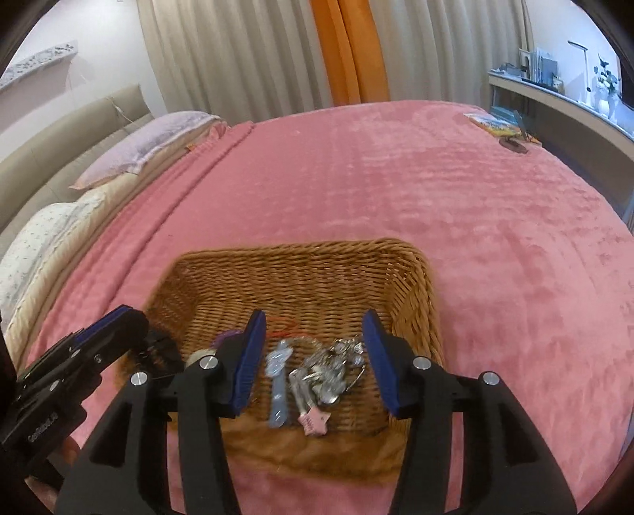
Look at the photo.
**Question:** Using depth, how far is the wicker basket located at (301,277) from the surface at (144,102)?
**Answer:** 177 centimetres

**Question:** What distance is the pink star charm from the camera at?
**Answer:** 15 centimetres

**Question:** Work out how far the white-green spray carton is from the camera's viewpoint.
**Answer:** This image doesn't seem to have a white-green spray carton in it.

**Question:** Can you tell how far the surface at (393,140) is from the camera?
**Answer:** 56 centimetres

